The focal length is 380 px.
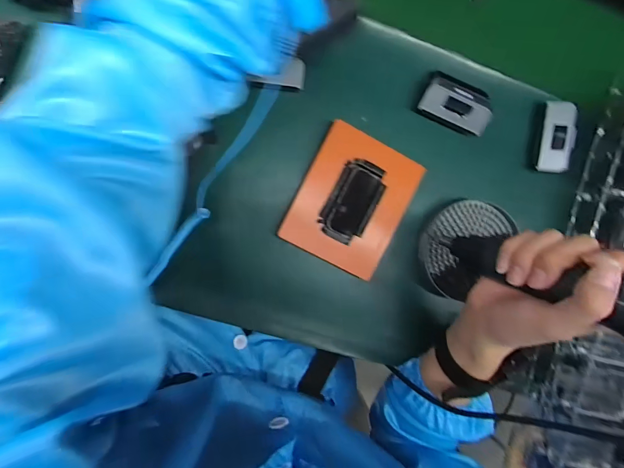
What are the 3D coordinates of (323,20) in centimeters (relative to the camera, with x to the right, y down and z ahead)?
(0.8, -14.2, 25.1)

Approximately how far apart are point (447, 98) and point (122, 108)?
12.74 inches

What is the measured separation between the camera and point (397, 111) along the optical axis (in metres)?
0.466

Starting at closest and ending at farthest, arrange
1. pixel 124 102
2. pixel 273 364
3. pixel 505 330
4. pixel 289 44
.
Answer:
pixel 124 102
pixel 289 44
pixel 505 330
pixel 273 364

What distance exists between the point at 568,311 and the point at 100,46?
32.7cm

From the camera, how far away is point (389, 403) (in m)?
0.435

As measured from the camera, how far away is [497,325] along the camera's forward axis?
29.8 cm

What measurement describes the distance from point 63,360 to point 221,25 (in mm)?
202

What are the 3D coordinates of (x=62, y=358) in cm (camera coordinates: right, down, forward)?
(-11.7, 5.8, 17.7)

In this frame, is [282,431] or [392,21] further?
[392,21]

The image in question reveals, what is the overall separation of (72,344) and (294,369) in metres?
0.390

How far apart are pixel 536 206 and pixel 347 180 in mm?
233

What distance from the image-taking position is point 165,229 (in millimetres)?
290

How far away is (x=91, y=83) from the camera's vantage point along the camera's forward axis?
20.7 centimetres

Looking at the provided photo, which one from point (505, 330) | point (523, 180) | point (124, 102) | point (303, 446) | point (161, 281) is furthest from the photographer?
point (523, 180)

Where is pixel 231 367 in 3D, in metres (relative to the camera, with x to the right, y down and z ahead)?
(-0.110, 0.181, 0.510)

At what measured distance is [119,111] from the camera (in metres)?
0.217

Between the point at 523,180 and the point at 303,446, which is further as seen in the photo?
the point at 523,180

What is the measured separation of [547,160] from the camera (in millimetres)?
422

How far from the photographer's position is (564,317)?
0.251 metres

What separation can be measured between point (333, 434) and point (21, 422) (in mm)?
300

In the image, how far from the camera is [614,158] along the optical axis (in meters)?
0.406

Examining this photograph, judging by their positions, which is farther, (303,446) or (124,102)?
(303,446)
